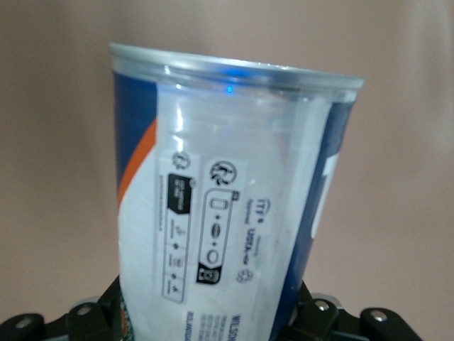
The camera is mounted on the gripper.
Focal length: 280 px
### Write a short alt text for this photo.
A clear canister with blue, white and orange markings stands between black gripper parts in front of a plain beige-brown background.

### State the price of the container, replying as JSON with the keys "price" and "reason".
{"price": null, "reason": "The photo doesn't show what the container costs, so I can't tell."}

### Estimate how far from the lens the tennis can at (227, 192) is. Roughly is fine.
8 centimeters

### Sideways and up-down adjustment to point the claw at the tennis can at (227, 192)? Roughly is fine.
right 1 centimeter and up 6 centimeters

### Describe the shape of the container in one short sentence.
It is a round, upright cylinder with a rim around its top.

